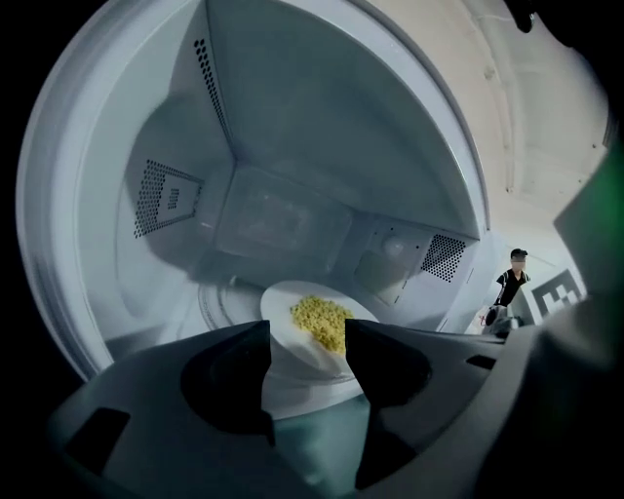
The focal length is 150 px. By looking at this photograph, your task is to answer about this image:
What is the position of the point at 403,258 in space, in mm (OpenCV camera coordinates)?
(149, 15, 216)

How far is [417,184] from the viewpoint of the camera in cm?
10.8

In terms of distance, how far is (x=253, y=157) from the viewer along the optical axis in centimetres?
19.6

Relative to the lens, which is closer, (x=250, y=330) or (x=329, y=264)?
(x=250, y=330)

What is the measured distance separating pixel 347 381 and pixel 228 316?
12.3cm

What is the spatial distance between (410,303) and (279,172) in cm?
31.3

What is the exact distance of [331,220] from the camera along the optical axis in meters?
0.347

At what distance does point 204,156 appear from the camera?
0.119 meters

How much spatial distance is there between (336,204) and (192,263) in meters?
0.303

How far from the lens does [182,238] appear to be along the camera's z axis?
0.152 m

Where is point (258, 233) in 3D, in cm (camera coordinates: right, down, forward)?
(-11.0, -3.4, 30.1)

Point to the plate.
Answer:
(284, 315)

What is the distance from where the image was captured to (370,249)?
11.19 inches

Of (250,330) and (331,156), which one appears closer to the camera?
(250,330)

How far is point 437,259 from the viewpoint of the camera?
0.169 metres

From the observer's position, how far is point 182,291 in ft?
0.394

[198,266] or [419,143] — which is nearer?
[419,143]

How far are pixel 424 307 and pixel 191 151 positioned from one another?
0.317 metres
